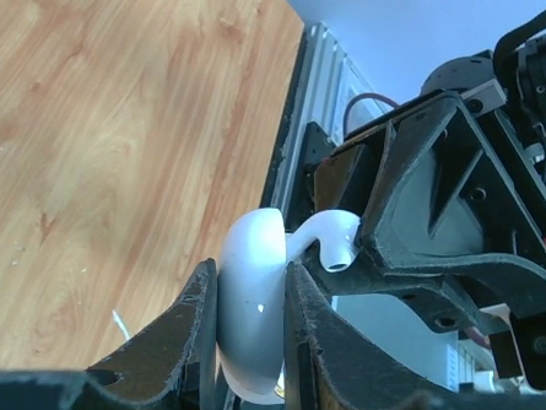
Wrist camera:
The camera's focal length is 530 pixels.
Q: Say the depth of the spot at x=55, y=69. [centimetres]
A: 42.7
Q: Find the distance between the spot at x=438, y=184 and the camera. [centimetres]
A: 19.2
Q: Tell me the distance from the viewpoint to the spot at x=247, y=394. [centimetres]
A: 13.6
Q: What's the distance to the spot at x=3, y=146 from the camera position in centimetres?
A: 37.5
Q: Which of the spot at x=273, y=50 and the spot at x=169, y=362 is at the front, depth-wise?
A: spot at x=169, y=362
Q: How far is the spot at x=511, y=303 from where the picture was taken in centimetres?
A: 22.1
